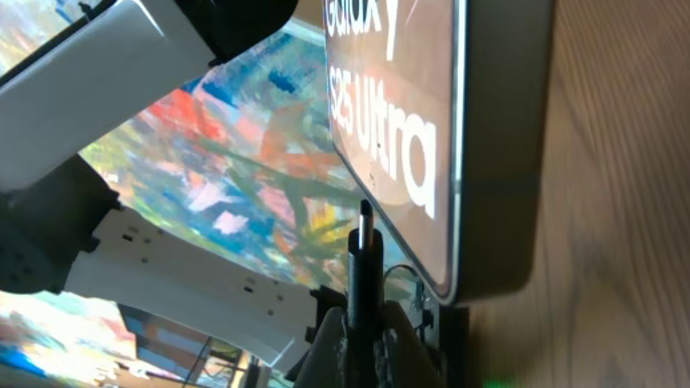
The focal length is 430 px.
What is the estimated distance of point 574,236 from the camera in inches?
13.66

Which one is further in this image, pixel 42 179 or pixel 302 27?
pixel 302 27

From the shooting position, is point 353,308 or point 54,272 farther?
point 54,272

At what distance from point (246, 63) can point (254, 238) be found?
70.7 cm

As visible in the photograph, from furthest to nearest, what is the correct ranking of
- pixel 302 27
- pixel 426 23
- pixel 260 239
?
1. pixel 260 239
2. pixel 302 27
3. pixel 426 23

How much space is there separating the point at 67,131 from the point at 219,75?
680mm

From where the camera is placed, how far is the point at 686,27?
305 millimetres

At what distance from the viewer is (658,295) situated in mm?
266

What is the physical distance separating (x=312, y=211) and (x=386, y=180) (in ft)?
3.945

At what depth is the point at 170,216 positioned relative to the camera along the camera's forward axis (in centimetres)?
142.5

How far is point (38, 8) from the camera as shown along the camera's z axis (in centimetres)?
83.7

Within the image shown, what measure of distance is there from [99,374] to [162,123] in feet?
10.259

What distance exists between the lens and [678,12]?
12.40 inches

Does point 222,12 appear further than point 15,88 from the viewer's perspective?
No

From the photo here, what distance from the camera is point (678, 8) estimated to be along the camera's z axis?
0.316 metres

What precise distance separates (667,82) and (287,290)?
0.339 m

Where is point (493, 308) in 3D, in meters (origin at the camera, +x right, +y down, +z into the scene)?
(0.144, 0.111, 0.421)

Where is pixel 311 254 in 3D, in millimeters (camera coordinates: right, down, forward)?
(-111, 200, 1463)

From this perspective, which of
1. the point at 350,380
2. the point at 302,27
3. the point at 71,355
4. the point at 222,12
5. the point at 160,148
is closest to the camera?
the point at 350,380

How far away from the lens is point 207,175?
1209mm

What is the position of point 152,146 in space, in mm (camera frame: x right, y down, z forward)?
(-508, -128, 1146)

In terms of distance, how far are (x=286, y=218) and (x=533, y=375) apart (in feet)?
3.346

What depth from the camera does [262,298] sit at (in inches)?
14.47
